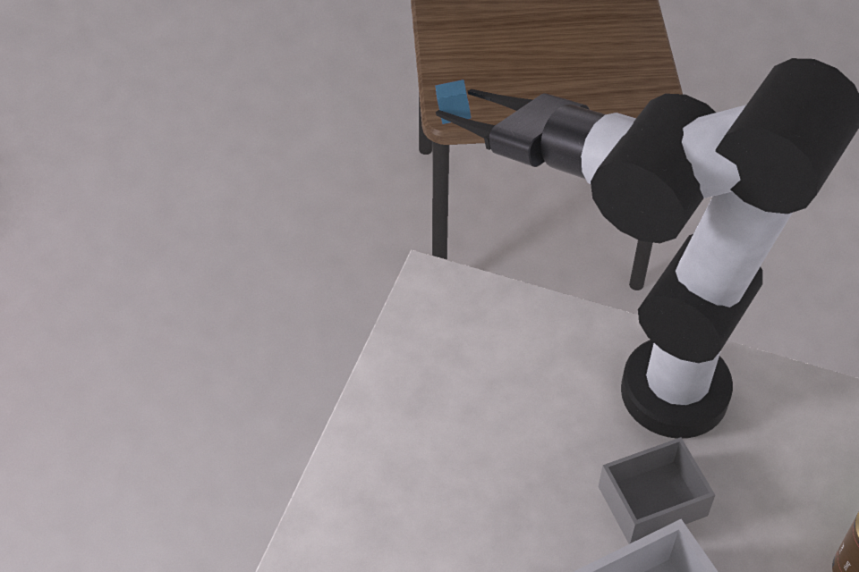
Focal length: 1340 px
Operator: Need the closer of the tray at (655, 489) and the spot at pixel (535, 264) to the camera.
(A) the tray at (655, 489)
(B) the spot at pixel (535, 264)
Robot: A
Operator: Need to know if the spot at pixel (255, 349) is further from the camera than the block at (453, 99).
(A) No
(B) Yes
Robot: B
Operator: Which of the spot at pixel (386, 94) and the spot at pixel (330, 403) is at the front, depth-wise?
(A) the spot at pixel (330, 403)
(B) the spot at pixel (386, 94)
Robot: A
